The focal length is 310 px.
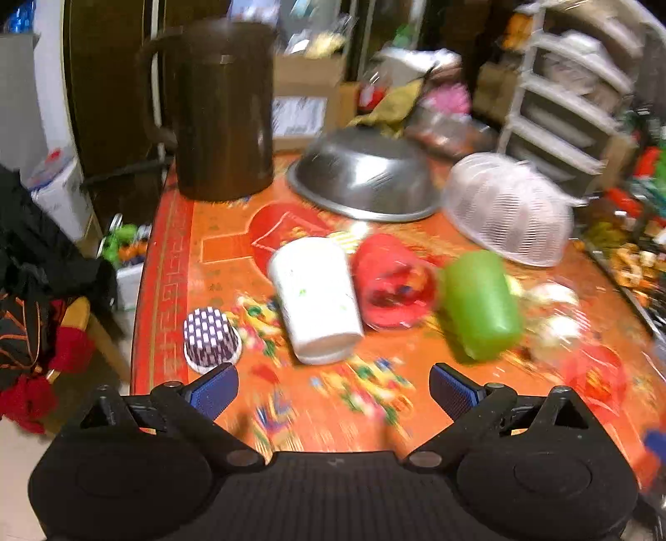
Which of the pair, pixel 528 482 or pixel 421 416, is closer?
pixel 528 482

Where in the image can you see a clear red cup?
(391, 283)

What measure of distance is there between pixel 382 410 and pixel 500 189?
335mm

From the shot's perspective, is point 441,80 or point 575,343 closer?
point 575,343

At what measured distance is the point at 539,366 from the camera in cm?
27.3

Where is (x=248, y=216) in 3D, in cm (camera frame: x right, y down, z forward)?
(-11.0, -10.2, 38.7)

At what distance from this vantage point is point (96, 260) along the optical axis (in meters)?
0.718

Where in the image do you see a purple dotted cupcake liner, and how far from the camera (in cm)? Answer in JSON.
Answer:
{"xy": [210, 337], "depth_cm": 21.9}

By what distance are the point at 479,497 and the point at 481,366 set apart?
10.04 inches

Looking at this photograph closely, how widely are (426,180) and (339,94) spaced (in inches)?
9.53

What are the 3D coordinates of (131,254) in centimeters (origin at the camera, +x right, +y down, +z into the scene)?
(-66.9, -13.6, 87.1)

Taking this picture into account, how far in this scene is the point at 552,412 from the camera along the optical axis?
0.071 m

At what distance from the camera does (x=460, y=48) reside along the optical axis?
884 millimetres

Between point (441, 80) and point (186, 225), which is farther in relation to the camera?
point (441, 80)

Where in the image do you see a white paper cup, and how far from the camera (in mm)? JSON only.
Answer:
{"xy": [314, 300], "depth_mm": 221}

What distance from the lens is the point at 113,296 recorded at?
823mm

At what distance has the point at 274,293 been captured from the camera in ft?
0.984

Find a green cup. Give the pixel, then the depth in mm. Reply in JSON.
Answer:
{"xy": [479, 304], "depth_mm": 244}

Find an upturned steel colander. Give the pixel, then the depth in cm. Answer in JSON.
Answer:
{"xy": [366, 175], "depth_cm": 40.8}

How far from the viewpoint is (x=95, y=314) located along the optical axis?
2.516ft

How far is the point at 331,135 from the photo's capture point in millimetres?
448

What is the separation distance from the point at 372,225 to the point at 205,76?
11.76 inches

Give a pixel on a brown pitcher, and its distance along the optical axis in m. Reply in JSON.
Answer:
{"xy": [225, 112], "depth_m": 0.334}
